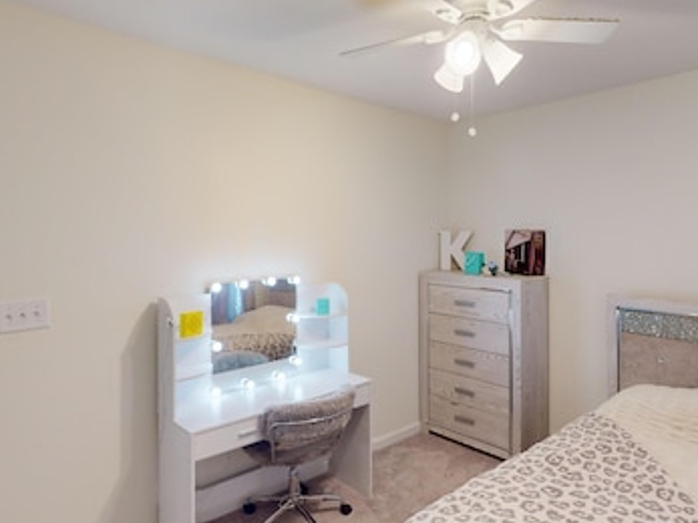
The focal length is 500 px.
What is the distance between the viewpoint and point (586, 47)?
237 cm

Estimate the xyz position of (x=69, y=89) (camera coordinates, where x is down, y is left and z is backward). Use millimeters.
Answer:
(-726, 1188, -2224)

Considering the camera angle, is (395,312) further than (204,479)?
Yes

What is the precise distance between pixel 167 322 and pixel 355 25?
156cm

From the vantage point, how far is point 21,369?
2084mm

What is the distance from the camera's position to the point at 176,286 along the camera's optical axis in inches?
99.3

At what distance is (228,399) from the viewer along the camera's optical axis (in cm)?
253

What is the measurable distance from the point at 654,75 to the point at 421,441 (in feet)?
8.89

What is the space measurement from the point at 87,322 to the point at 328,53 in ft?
5.55

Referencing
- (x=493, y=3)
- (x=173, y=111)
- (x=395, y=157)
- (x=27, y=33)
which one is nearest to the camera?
(x=493, y=3)

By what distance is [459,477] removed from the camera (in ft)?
9.89

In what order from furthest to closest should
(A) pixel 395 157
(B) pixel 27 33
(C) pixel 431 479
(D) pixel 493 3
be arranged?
(A) pixel 395 157 → (C) pixel 431 479 → (B) pixel 27 33 → (D) pixel 493 3

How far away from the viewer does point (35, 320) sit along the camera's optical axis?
2.11 m

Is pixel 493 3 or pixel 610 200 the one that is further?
pixel 610 200

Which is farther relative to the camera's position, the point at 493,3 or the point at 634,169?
the point at 634,169

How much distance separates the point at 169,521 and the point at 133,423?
0.49 metres

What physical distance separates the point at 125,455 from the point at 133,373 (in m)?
0.39

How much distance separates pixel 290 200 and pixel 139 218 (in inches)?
34.3

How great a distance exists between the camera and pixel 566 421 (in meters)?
3.19

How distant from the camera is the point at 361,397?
2.75 m

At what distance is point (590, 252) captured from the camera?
3.10 m

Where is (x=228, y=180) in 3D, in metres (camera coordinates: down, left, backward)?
(-0.42, 0.63, -2.70)

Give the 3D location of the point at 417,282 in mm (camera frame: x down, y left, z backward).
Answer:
(167, -518, -3726)
